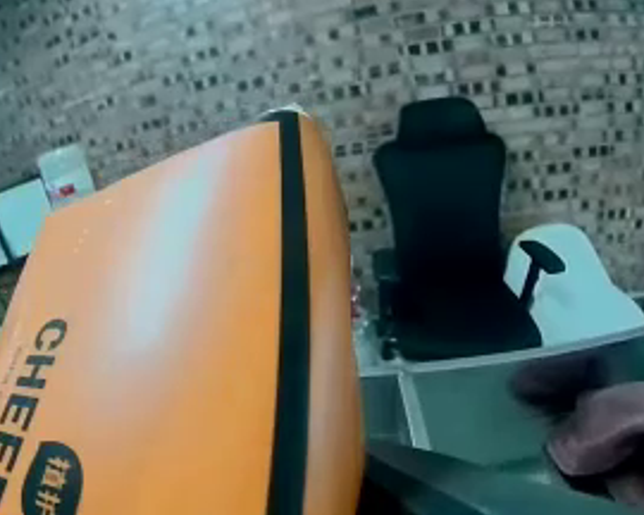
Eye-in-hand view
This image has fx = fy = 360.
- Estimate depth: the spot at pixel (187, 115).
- 2.27m or so.
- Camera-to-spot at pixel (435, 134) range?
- 2.09m.
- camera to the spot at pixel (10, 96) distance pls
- The spot at pixel (10, 96) sits about 2.16m away.
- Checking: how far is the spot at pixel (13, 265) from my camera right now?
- It's roughly 2.17m from the lens.
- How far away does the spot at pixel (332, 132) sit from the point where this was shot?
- Maybe 2.33m.
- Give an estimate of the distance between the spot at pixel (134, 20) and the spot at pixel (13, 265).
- I'd say 2.18m.
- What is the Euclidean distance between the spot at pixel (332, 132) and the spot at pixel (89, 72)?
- 1.81m
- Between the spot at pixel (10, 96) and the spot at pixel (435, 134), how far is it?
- Just about 3.23m.
